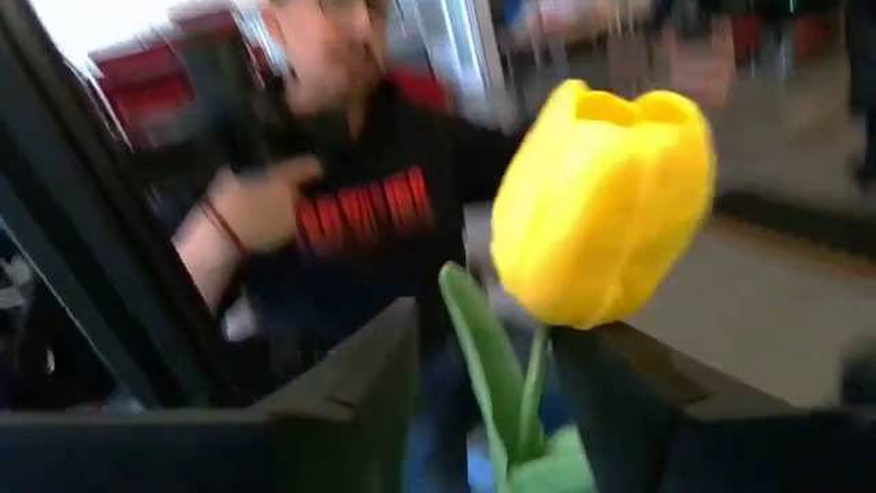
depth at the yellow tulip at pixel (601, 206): 2.8 inches
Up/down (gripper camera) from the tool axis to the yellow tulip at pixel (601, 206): Up
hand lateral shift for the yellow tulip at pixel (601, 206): Right by 0.6 inches
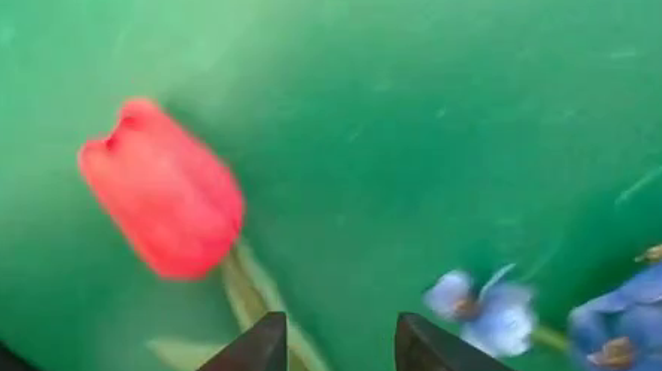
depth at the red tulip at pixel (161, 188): 5.3 inches
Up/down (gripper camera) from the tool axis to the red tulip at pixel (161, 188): Up
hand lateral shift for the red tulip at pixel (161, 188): Left by 1.7 inches
